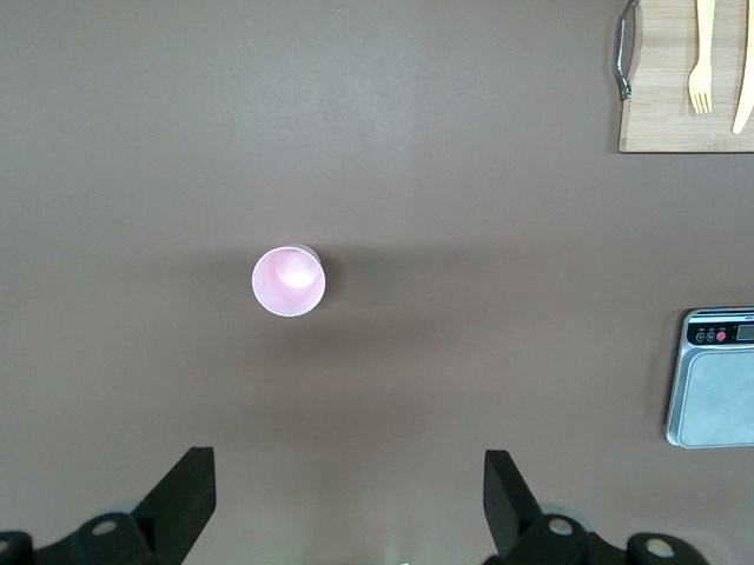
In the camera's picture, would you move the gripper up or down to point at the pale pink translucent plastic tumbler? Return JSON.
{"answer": "up"}
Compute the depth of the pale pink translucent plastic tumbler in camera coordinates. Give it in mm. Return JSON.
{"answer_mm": 557}
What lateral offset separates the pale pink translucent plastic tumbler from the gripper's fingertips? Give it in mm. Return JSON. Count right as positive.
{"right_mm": -102}
